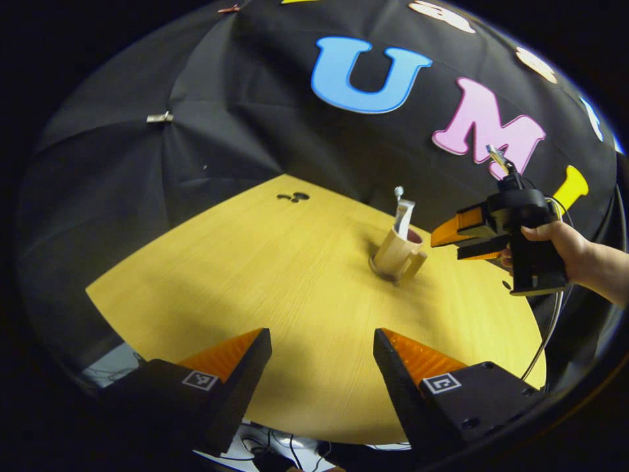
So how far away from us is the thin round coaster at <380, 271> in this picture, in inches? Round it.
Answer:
17 inches
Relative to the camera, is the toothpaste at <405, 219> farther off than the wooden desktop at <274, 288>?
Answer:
yes
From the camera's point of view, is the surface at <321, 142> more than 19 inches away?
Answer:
yes
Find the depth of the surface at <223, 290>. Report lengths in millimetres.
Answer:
292 millimetres
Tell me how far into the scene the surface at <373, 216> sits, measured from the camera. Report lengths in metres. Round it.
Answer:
0.70 metres
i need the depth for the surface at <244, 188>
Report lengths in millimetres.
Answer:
771 millimetres
